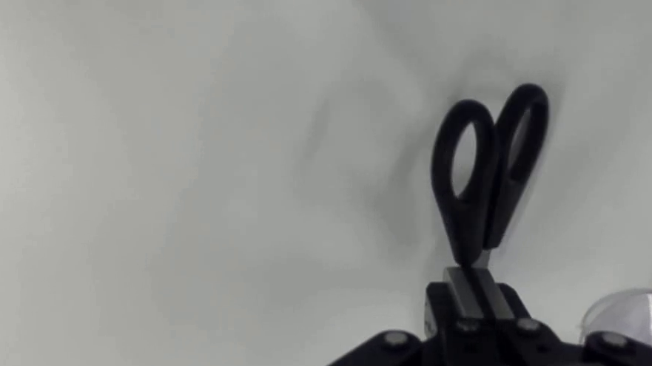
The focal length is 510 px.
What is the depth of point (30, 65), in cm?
15.2
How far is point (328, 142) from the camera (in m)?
0.17
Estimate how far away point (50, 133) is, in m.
0.16
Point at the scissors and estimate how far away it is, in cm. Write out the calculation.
Location: (476, 210)
Endpoints: (434, 147), (524, 187)
Span in pixels = √((524 − 434)² + (187 − 147)²) = 98 px
Real span ≈ 3.3 cm
Distance from the camera = focal length × real span ÷ span in pixels = 510 × 3.3 ÷ 98 = 17.2 cm
